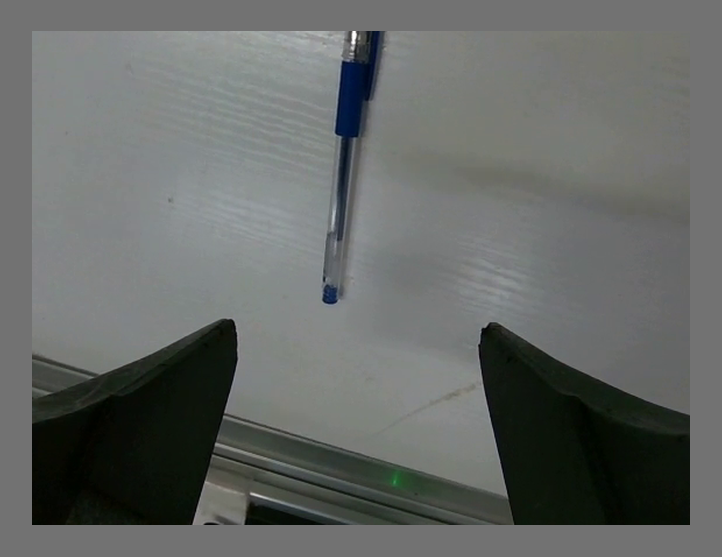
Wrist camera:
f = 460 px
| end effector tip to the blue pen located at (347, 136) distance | 8.9cm |
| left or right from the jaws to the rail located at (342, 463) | Left |
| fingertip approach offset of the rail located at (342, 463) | 1.7cm |
